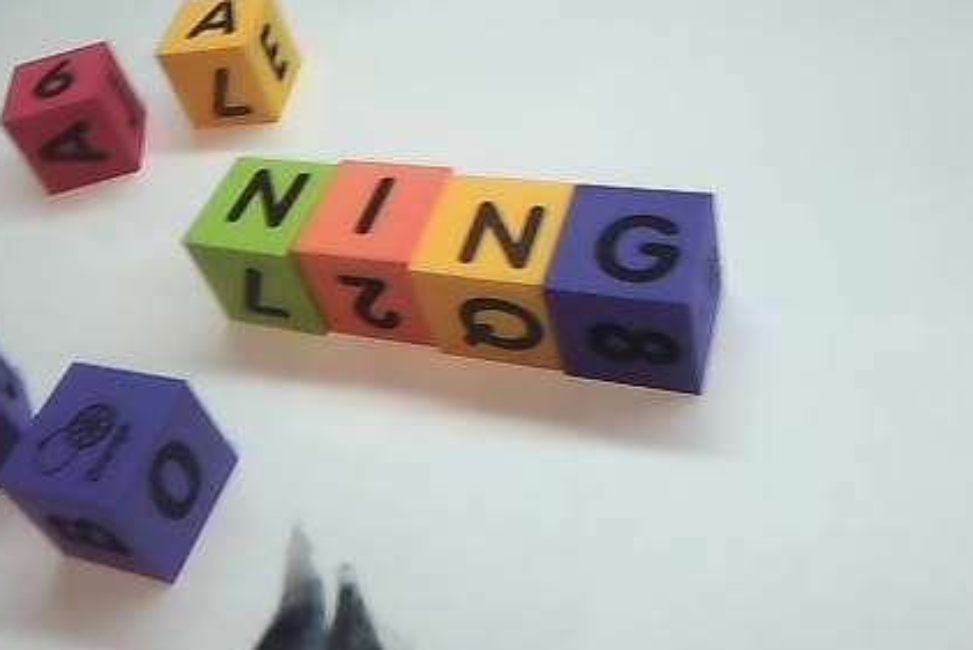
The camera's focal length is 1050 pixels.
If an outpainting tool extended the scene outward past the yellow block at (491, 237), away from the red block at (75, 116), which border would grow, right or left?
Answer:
right
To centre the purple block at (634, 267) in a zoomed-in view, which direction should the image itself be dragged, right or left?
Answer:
left
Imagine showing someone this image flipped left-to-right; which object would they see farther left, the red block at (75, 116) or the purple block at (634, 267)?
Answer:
the purple block
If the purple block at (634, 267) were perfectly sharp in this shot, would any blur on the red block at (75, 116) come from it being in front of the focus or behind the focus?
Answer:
behind the focus
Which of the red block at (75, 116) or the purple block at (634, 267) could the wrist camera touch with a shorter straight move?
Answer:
the purple block
